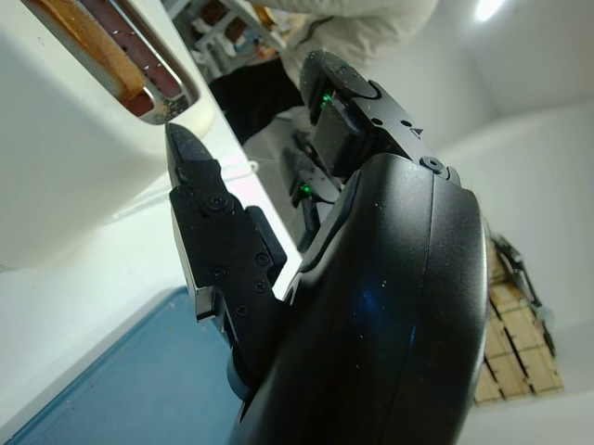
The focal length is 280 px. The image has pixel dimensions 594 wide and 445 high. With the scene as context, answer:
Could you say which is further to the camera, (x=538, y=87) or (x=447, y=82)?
(x=447, y=82)

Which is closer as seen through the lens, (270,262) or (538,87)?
(270,262)

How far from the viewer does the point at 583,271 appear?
2226 millimetres

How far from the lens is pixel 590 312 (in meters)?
2.219

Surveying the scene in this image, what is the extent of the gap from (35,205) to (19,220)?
0.019 m

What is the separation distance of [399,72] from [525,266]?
219.8 centimetres

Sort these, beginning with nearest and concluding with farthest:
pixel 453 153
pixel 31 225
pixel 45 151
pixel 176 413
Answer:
pixel 45 151, pixel 31 225, pixel 176 413, pixel 453 153

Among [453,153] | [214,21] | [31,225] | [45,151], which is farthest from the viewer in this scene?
[453,153]

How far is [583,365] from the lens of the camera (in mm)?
2066

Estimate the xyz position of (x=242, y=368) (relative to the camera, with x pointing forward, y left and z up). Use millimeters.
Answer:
(63, 10, -34)

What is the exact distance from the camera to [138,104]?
0.146 meters

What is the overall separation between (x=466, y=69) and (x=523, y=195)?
1.297m

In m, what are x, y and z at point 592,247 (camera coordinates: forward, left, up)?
(2.187, -2.488, -0.239)

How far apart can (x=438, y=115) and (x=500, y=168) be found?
79.7 centimetres

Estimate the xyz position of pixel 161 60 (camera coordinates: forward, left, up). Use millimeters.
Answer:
(185, 83, 105)

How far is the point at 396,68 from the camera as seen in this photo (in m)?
2.903

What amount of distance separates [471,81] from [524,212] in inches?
52.31

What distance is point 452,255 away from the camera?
0.204 feet

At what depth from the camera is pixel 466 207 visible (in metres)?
0.070

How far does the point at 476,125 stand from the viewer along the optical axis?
2.706 meters

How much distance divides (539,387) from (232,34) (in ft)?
11.883

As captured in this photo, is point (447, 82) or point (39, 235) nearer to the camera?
point (39, 235)

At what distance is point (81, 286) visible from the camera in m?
0.223
